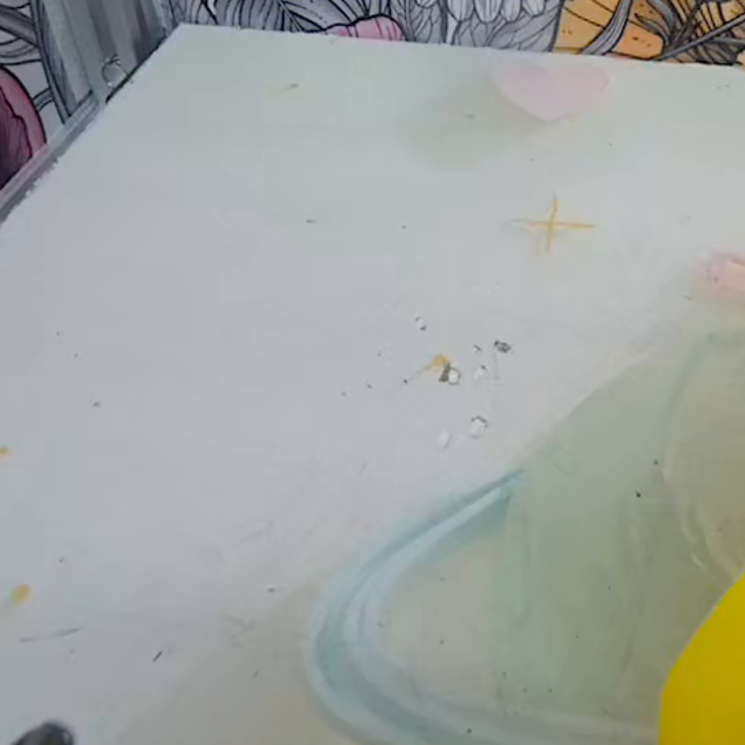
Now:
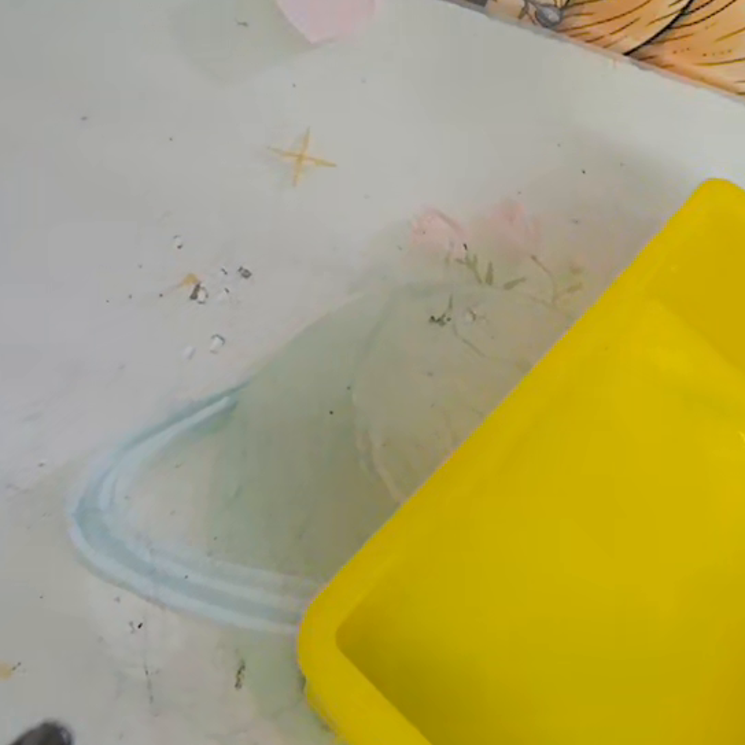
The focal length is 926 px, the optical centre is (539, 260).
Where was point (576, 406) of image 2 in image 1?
out of view
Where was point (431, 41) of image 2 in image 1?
[679, 100]
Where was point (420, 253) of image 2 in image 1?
[715, 300]
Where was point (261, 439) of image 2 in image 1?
[549, 537]
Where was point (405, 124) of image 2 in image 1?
[666, 177]
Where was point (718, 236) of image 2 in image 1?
out of view
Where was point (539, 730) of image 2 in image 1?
out of view
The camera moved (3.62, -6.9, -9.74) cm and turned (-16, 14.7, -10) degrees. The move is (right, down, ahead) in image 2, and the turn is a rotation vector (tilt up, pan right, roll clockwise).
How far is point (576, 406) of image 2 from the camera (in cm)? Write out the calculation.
In image 1: out of view, so can't triangulate
Depth by eye ~ 38.9 cm
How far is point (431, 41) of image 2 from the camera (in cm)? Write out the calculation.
In image 1: (679, 100)
Lens distortion: small, but non-square pixels can throw off triangulation
Depth by eye ~ 47.9 cm
